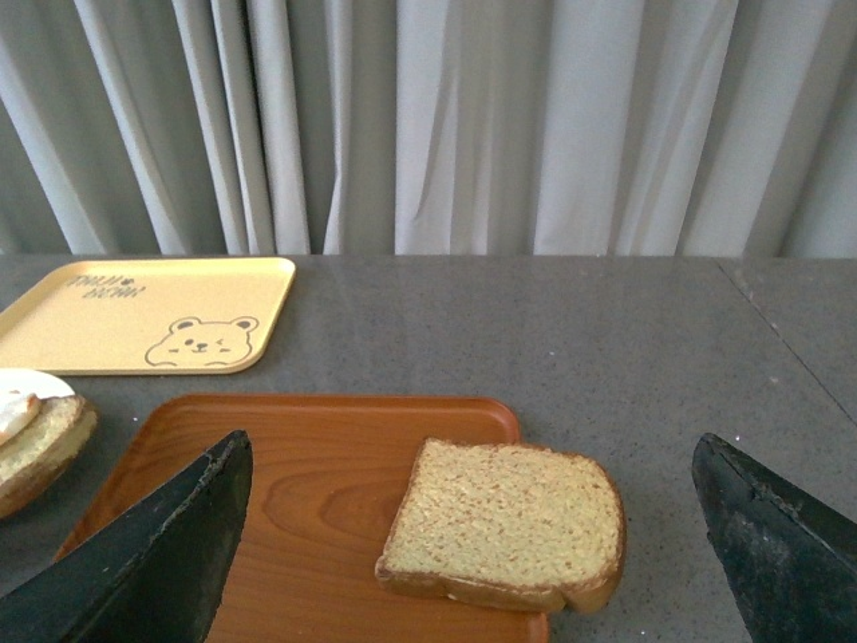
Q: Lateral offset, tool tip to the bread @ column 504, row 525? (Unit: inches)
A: 1.5 to the right
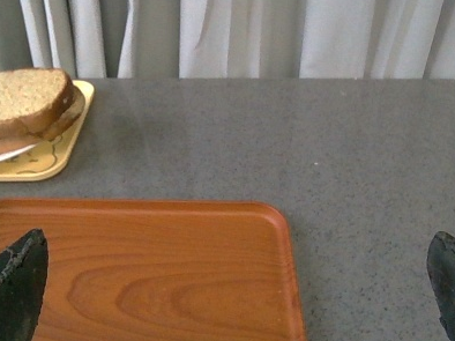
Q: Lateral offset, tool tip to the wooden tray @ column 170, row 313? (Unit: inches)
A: 1.3 to the left
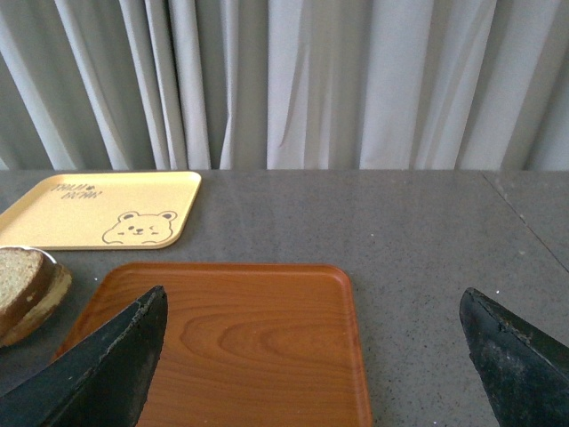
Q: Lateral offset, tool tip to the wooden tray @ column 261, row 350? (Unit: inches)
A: 1.3 to the left
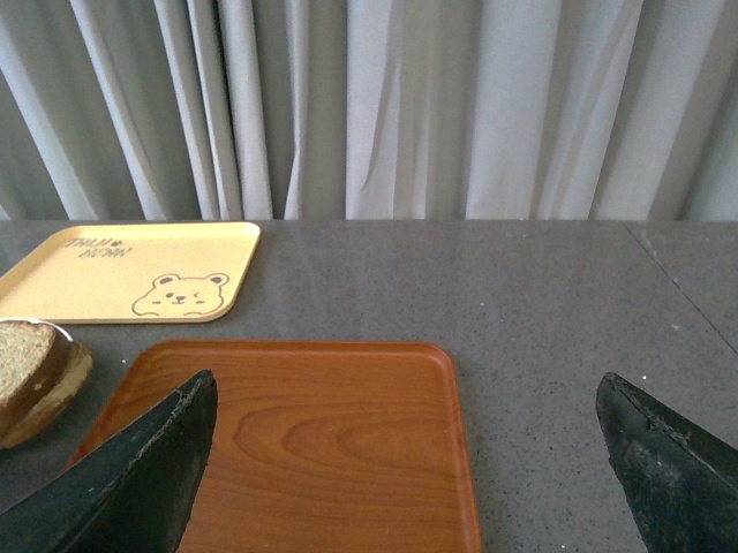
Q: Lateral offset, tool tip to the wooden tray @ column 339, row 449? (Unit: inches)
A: 1.3 to the left
